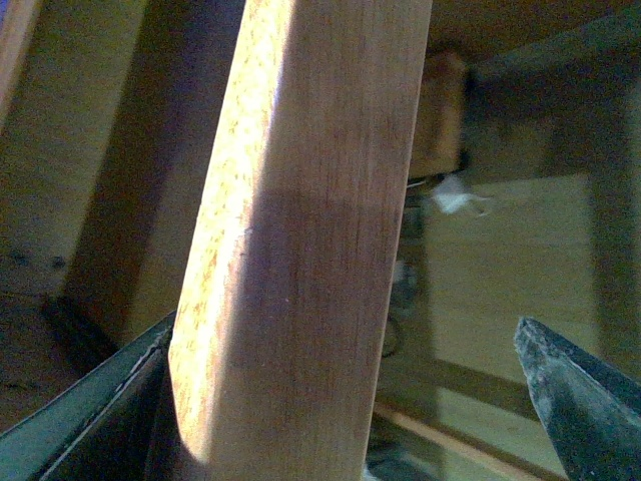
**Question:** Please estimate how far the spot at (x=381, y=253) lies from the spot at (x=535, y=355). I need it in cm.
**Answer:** 4.4 centimetres

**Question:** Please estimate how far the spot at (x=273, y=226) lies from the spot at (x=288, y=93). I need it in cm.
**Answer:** 2.6 centimetres

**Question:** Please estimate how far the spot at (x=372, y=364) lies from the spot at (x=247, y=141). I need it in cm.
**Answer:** 5.5 centimetres

